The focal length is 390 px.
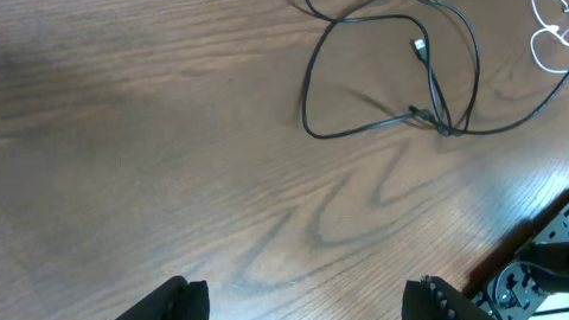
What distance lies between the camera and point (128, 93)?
0.412 m

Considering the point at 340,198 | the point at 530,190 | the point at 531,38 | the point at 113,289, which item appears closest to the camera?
the point at 113,289

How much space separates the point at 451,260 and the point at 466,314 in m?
0.463

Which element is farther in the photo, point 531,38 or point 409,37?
point 531,38

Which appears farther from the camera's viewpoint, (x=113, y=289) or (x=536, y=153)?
(x=536, y=153)

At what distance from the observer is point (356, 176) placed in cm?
47.6

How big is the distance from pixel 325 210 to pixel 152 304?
377 mm

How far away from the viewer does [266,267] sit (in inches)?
16.06

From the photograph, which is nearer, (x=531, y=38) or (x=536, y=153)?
(x=536, y=153)

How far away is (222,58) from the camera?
1.504ft

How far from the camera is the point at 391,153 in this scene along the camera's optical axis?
1.651 ft

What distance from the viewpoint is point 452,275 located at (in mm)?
482

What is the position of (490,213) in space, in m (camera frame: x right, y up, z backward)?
(0.295, -0.077, -0.532)

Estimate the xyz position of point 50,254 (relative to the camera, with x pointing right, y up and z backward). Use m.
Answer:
(-0.206, -0.083, -0.349)

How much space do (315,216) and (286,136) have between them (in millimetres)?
99

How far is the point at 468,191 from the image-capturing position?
1.739 feet

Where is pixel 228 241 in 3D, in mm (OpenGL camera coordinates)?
(-58, -84, -403)

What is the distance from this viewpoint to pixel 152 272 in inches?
14.63

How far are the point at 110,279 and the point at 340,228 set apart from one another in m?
0.244

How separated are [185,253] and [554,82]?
69.5 cm

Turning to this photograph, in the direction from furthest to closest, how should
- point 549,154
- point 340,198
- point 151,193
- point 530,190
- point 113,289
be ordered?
point 549,154 > point 530,190 > point 340,198 > point 151,193 > point 113,289

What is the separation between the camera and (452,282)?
1.572 feet

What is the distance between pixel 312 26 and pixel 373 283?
0.339m
